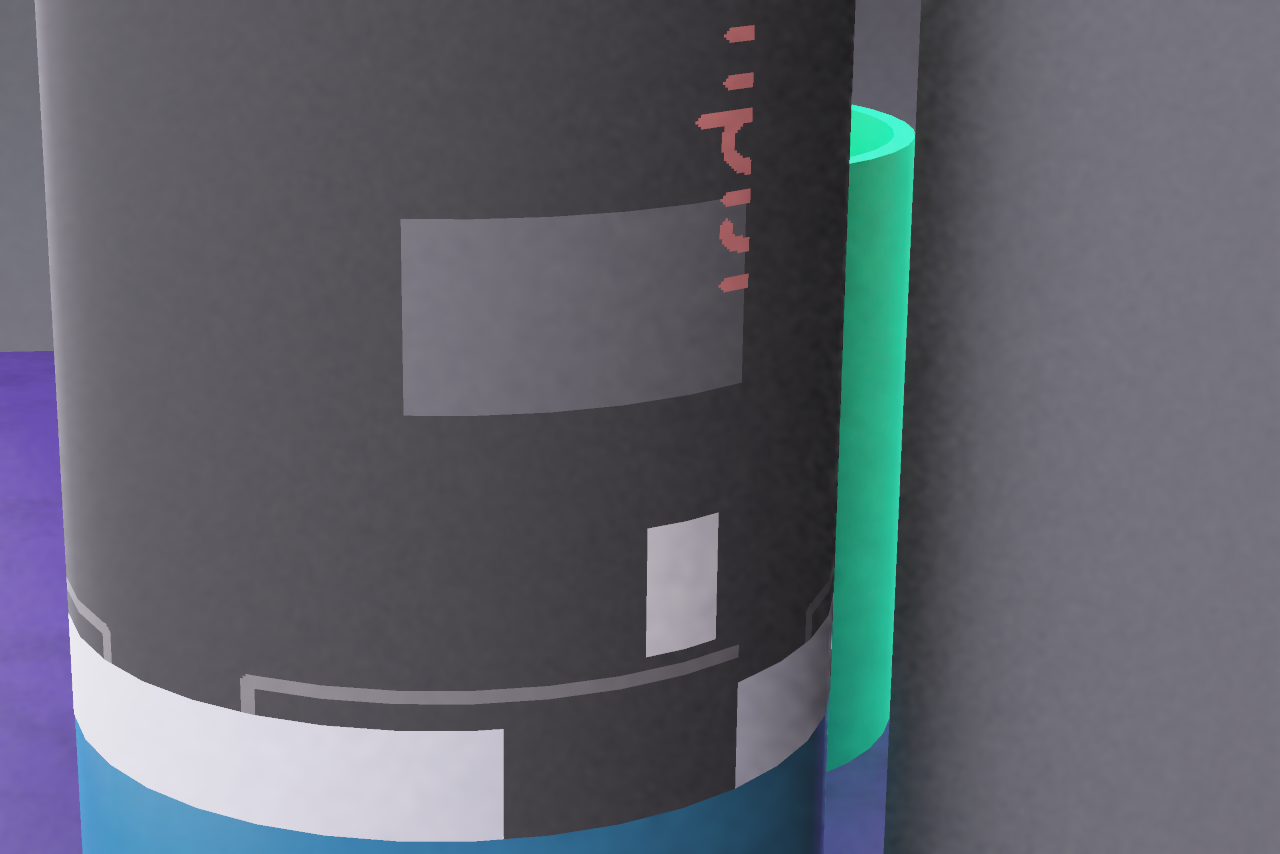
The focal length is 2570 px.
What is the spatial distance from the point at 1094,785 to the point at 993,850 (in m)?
0.042

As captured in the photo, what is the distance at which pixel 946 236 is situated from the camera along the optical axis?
0.274m

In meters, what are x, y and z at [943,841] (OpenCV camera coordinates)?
(0.033, 0.045, 0.279)

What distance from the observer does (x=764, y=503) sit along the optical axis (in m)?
0.268

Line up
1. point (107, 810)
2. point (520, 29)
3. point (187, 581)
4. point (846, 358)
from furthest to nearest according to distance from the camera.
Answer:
point (846, 358), point (107, 810), point (187, 581), point (520, 29)

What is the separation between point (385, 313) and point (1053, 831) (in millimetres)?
79

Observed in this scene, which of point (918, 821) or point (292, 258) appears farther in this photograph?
point (918, 821)

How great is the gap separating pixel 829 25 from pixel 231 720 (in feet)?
0.307

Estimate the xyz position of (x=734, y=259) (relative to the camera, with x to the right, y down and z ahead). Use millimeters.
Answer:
(9, -17, 256)

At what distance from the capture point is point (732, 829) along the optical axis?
27.5cm

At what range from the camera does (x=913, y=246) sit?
294 millimetres

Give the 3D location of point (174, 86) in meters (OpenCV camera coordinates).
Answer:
(-0.044, -0.033, 0.246)

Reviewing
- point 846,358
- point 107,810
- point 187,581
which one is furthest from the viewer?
point 846,358

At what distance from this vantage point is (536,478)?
0.251m

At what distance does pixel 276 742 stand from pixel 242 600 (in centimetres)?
1.5

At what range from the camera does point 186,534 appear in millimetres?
259

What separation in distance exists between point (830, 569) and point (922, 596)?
0.036 feet

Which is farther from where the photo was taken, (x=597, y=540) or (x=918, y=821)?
(x=918, y=821)

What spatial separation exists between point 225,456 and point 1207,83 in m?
0.113

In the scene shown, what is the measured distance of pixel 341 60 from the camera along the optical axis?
239mm

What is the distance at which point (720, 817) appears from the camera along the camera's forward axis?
10.78 inches

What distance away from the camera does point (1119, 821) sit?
0.204m
